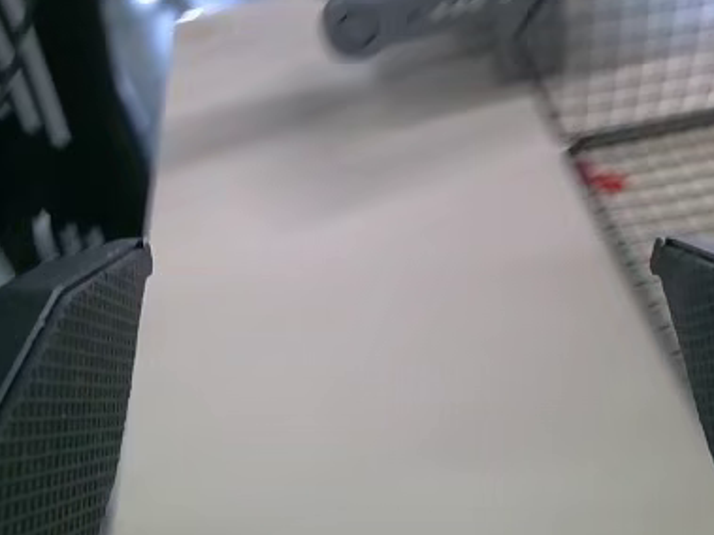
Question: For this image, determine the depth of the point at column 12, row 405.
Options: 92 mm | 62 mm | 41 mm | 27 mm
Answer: 62 mm

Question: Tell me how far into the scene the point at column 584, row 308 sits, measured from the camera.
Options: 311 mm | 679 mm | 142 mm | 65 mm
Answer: 311 mm

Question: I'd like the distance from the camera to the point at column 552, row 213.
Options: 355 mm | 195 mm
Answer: 355 mm

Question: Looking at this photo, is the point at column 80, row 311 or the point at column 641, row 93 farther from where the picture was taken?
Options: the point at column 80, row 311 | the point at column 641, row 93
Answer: the point at column 641, row 93

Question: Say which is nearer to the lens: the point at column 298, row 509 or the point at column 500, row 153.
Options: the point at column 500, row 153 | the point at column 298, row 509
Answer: the point at column 298, row 509

